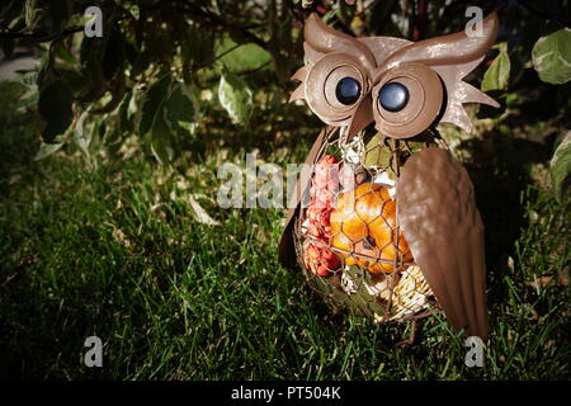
[request] Can the hand, opened 3 cm, get around the owl's wing near x=447, y=235? True or false?
[reply] False.
[request] What distance separates the owl's wing near x=447, y=235 from the metal owl ornament near x=391, y=178?
[reply] 9.7 cm.
[request] What is the true length of the wire mesh cage body, not its size in pixels?
[reply] 20.7 cm.
[request] How long is the owl's ear tuft near x=449, y=47 physically?
[reply] 11.2 cm.
[request] Straight-line distance, the owl's ear tuft near x=449, y=47 to the wire mesh cage body near x=362, y=229?
[reply] 19.9 cm.
